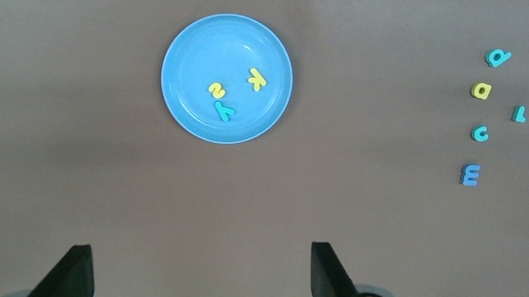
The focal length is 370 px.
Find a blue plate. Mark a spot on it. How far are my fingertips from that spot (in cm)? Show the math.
Where the fingertips would meet: pixel (203, 250), depth ≈ 16.4 cm
Blue plate: pixel (227, 66), depth ≈ 57.1 cm
Forward = object depth - fingertip depth = 57.1 - 16.4 = 40.7 cm
Right of the fingertips ≈ 1.1 cm
Down from the fingertips ≈ -13.1 cm
Total distance = sqrt(forward^2 + right^2 + down^2) = sqrt(40.7^2 + 1.1^2 + (-13.1)^2) = 42.8 cm
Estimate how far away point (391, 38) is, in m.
0.572
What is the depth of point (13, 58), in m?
0.571
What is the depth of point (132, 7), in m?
0.556
